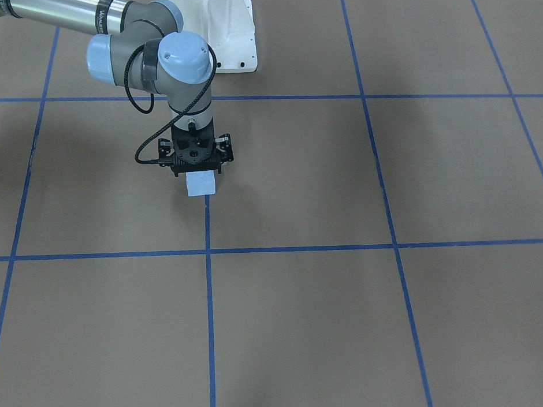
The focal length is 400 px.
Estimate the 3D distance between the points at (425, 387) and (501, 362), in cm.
16.3
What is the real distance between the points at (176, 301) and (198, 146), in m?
0.314
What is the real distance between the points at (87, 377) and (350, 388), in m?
0.483
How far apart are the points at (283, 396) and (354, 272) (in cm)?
28.4
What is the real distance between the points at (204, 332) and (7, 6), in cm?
70.6
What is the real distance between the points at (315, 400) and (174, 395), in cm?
25.7
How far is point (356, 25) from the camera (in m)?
1.127
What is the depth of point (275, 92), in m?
1.015
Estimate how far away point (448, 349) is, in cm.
77.8
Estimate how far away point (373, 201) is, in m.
0.898
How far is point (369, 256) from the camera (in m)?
0.848
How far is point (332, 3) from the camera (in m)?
1.158
